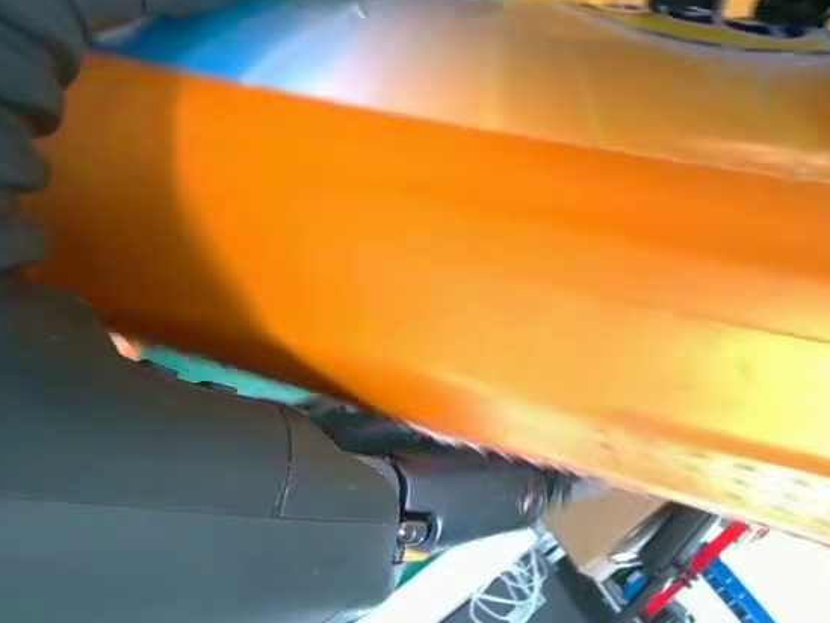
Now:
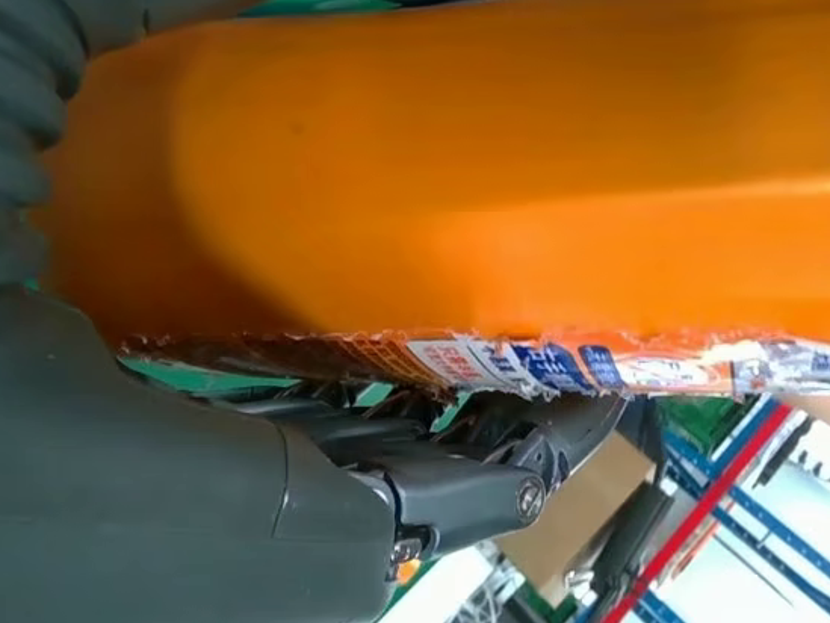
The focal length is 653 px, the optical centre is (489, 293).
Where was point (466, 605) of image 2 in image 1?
[509, 568]
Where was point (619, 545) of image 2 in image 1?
[668, 535]
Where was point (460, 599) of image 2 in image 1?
[502, 562]
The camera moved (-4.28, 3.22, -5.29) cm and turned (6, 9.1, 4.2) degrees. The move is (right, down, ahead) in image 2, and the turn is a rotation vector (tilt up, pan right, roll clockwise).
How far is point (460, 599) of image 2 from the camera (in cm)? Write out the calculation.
Same point in image 1: (502, 562)
Lens distortion: small
With the camera's turn undone = (502, 562) rotated by (-6, -9.1, -4.2) degrees = (419, 650)
Shift in y = 650 - 599 = 51 px
Pixels from centre = 650 - 293 = 357 px
Depth = (focal length * move down - pixels from centre * move ahead) / shift = (653 * 3.22 - 357 * (-5.29)) / 51 = (2102.66 - (-1888.53)) / 51 = 3991.19 / 51 = 78.3 cm
